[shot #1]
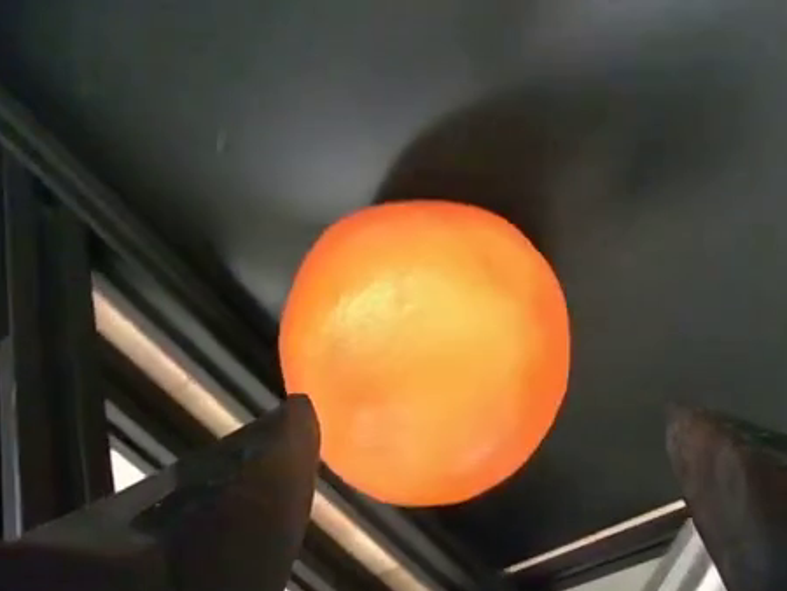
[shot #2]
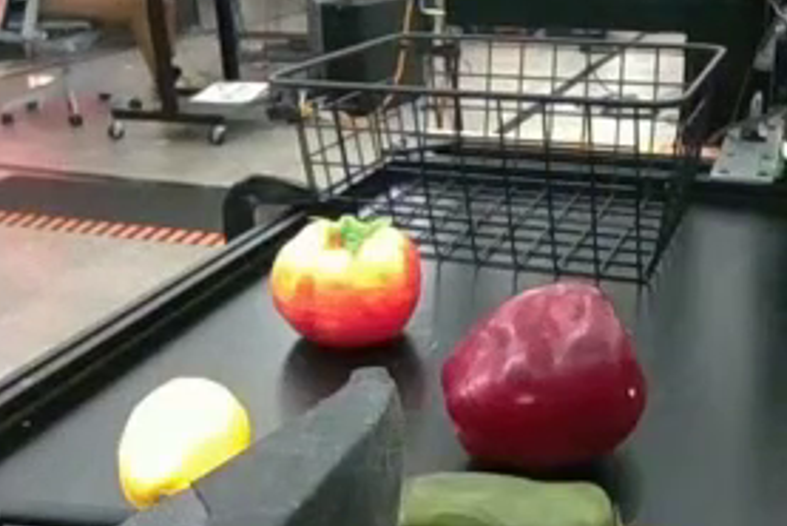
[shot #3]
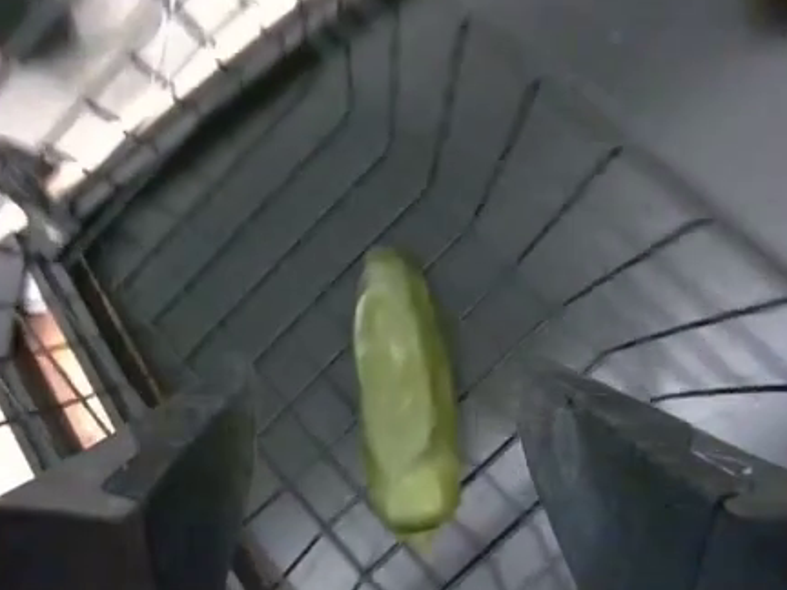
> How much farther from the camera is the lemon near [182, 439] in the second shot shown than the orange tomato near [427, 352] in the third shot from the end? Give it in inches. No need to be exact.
9 in
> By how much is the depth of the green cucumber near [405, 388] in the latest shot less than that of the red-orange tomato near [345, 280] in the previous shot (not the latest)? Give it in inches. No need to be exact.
9 in
